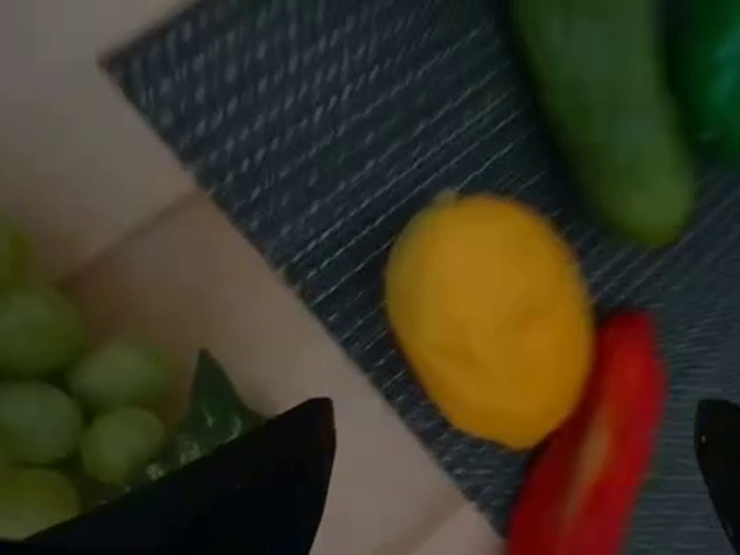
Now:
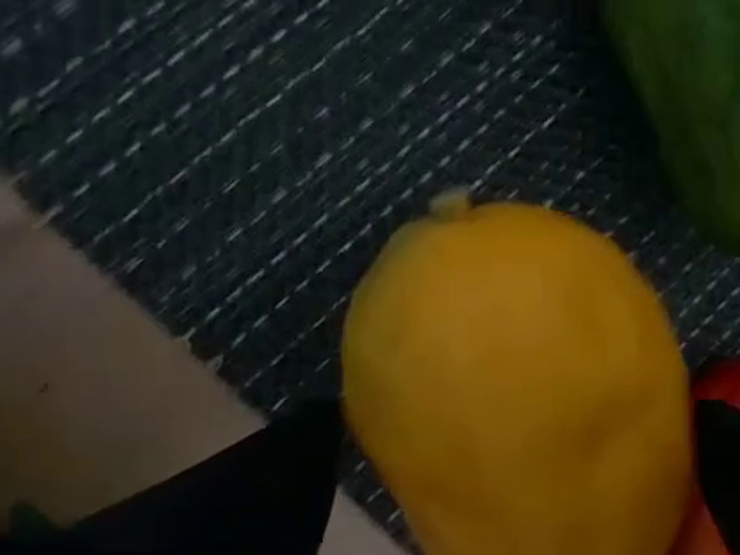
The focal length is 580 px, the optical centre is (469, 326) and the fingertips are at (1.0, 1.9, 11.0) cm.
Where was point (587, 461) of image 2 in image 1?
[521, 332]
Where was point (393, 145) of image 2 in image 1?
[409, 161]
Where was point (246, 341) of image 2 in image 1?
[316, 276]
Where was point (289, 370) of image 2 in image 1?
[339, 296]
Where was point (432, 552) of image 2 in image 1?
[434, 387]
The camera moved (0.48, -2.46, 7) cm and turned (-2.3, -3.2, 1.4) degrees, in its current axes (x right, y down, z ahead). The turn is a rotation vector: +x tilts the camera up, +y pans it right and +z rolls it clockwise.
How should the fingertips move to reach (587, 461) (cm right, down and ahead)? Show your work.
Same point in image 1: (521, 332)
Lens distortion: small
With the camera's turn undone = (521, 332) rotated by (2.3, 3.2, -1.4) degrees = (554, 307)
Disparity in y = 307 - 461 = -154 px
Pixels from centre = 307 - 326 = -19 px
Depth = (focal length * move down - pixels from centre * move ahead) / disparity = (580 * (-2.46) - (-19) * 7) / (-154) = (-1426.8 - (-133)) / (-154) = -1293.8 / (-154) = 8.4 cm
Right of the camera = (x - centre x) * depth / focal length = (587 - 469) * 8.4 / 580 = 1.7 cm
Down from the camera = (y - centre y) * depth / focal length = (461 - 326) * 8.4 / 580 = 2.0 cm
From the fingertips = (right, down, depth) - fingertips = (1.7, 2.0, 8.4) - (1.0, 1.9, 11.0) = (0.7, 0.1, -2.6) cm
Between the fingers? yes
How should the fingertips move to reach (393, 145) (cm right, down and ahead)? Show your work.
Same point in image 1: (409, 161)
Lens distortion: small
With the camera's turn undone = (409, 161) rotated by (2.3, 3.2, -1.4) degrees = (437, 137)
Disparity in x = 437 - 393 = 44 px
Pixels from centre = 437 - 469 = -32 px
Depth = (focal length * move right - pixels from centre * move ahead) / disparity = (580 * 0.48 - (-32) * 7) / 44 = (278.4 - (-224)) / 44 = 502.4 / 44 = 11.4 cm
Right of the camera = (x - centre x) * depth / focal length = (393 - 469) * 11.4 / 580 = -1.5 cm
Down from the camera = (y - centre y) * depth / focal length = (145 - 326) * 11.4 / 580 = -3.6 cm
From the fingertips = (right, down, depth) - fingertips = (-1.5, -3.6, 11.4) - (1.0, 1.9, 11.0) = (-2.5, -5.5, 0.4) cm
Between the fingers? no
